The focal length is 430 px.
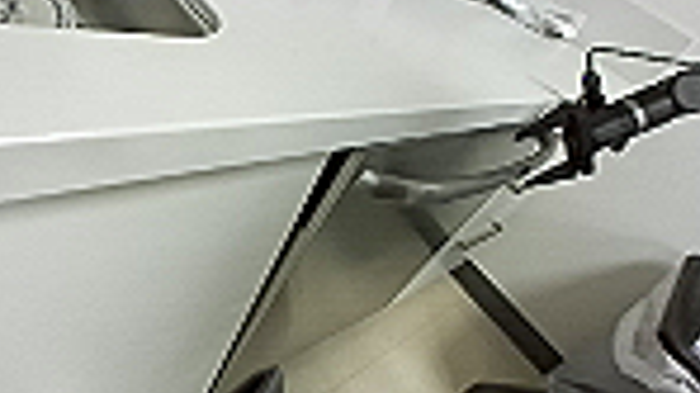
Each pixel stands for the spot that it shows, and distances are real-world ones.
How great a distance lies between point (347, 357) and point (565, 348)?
787mm

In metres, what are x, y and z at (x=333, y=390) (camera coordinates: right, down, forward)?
(-0.045, 0.521, 1.142)

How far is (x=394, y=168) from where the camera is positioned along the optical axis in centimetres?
49.0

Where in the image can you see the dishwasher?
(380, 258)

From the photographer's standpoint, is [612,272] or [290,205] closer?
[290,205]

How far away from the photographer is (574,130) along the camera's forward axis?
660mm

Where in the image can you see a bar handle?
(446, 187)

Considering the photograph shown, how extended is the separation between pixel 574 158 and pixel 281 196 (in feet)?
1.604

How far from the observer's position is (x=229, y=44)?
1.187ft

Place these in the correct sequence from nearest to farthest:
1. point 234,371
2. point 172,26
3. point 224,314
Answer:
point 172,26
point 224,314
point 234,371

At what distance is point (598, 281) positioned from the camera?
4.480 ft

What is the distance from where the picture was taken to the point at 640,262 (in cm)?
127.8

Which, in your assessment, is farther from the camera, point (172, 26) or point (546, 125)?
point (546, 125)

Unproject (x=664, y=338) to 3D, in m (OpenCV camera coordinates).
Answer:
(0.571, 0.258, 0.783)

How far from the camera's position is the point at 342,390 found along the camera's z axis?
1.153m

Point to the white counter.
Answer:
(243, 78)

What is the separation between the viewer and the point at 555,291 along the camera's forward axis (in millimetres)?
1457

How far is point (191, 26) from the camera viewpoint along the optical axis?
39.0 centimetres

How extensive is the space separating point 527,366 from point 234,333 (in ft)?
4.126

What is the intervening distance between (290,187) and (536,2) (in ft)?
3.461
